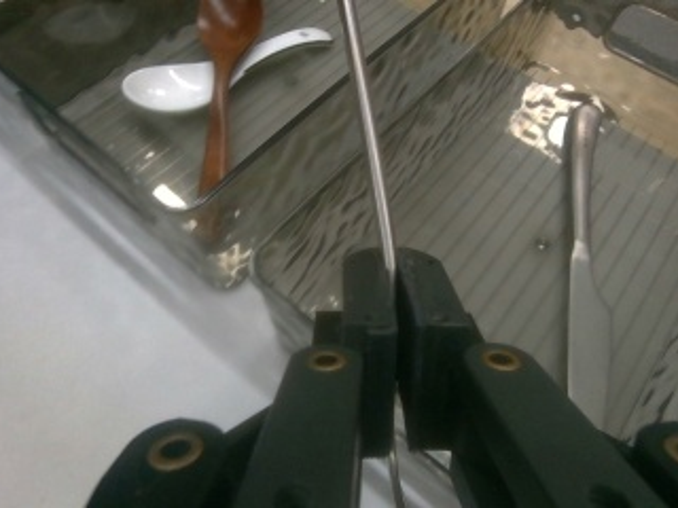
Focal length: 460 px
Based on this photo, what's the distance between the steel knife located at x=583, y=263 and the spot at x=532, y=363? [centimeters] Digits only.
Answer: 19.5
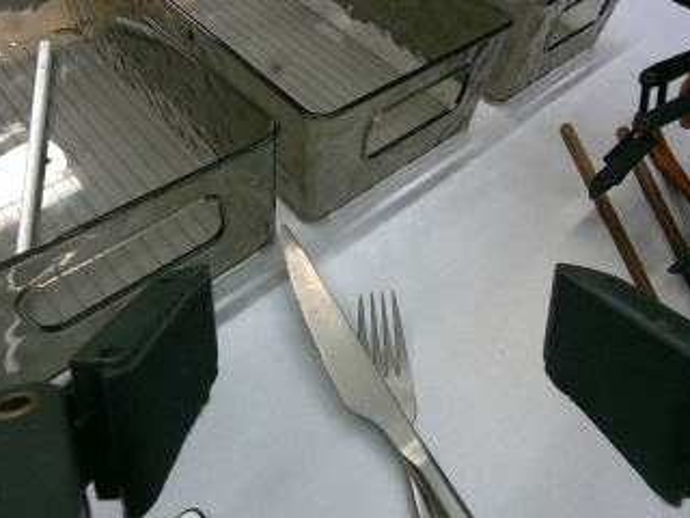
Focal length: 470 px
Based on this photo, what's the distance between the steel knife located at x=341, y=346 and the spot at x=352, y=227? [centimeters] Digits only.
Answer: 8.2
